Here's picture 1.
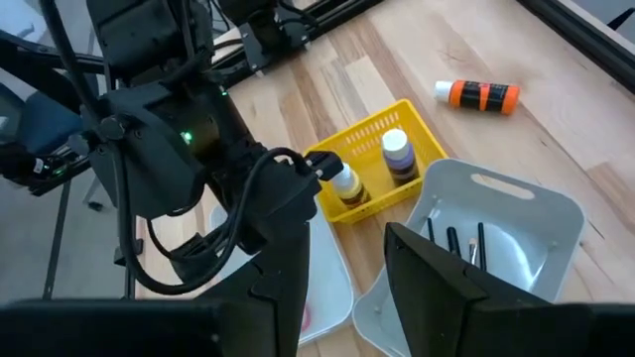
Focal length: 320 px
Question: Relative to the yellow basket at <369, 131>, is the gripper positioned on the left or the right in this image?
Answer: Left

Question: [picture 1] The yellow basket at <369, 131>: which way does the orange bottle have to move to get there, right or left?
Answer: Left

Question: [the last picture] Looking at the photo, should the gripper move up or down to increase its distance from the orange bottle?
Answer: Down

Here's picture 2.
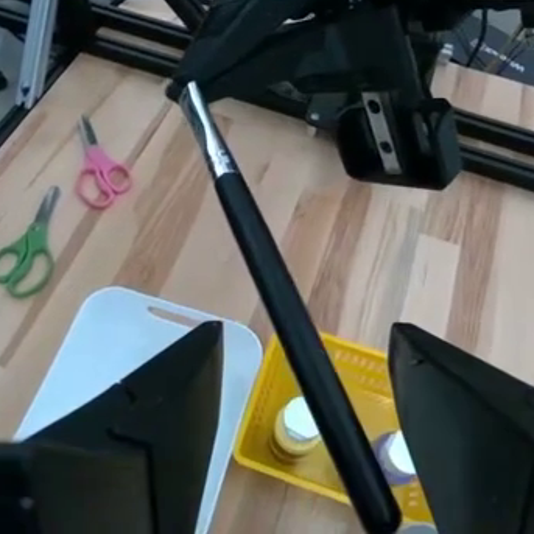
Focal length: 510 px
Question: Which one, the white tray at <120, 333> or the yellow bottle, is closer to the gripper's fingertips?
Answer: The yellow bottle

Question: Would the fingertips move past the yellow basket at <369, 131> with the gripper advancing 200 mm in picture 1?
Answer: No

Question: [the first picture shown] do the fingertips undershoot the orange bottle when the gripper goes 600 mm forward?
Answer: No

